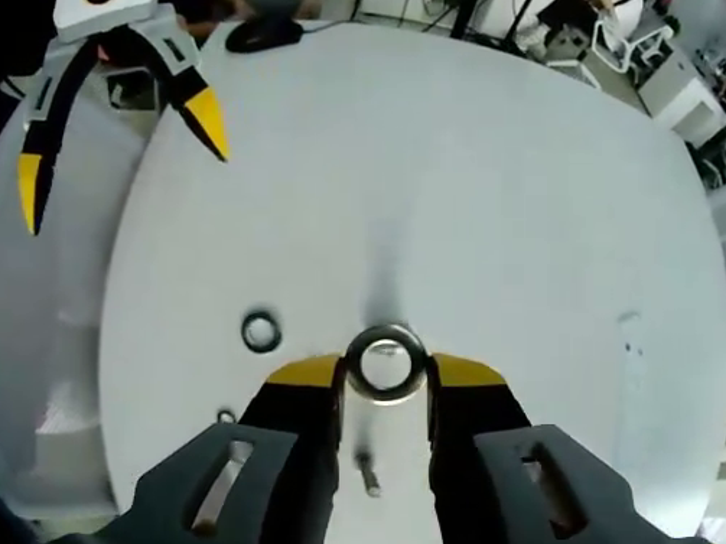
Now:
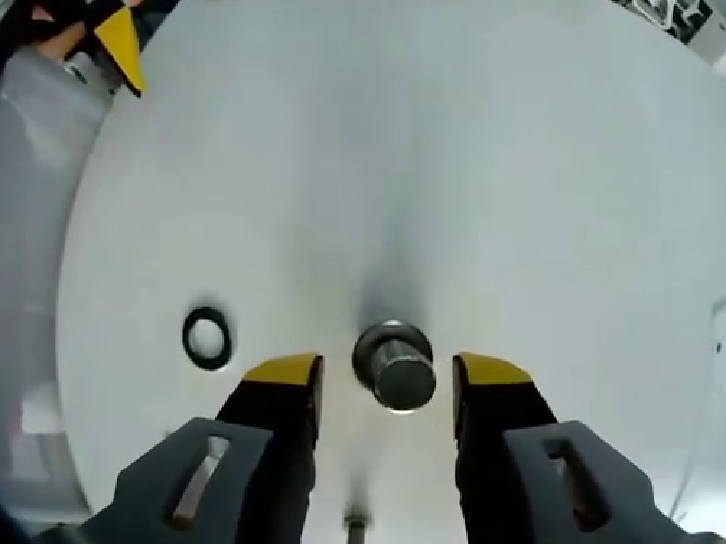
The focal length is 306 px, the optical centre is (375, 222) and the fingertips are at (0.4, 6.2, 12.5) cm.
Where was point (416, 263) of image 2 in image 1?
[402, 281]
